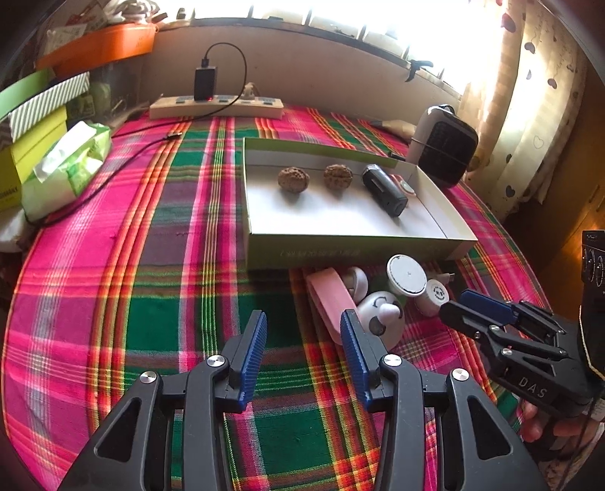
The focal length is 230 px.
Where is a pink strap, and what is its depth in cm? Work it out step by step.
Position in the image: (328, 292)
Endpoints: (318, 312), (350, 296)
Apparent span = √((350 - 318)² + (312 - 296)²) = 36 px
Physical span ≈ 2.1 cm
Depth = focal length · physical span / apparent span = 230 · 2.1 / 36 = 13.4 cm
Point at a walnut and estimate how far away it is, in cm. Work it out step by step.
Position in the image: (293, 179)
Endpoints: (277, 175), (308, 183)
Apparent span = √((308 - 277)² + (183 - 175)²) = 32 px
Physical span ≈ 3.0 cm
Depth = focal length · physical span / apparent span = 230 · 3.0 / 32 = 21.6 cm
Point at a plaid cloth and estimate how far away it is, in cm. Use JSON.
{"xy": [141, 282], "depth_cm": 13.3}
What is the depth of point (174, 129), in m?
0.285
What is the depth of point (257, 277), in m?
0.159
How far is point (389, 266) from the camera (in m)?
0.152
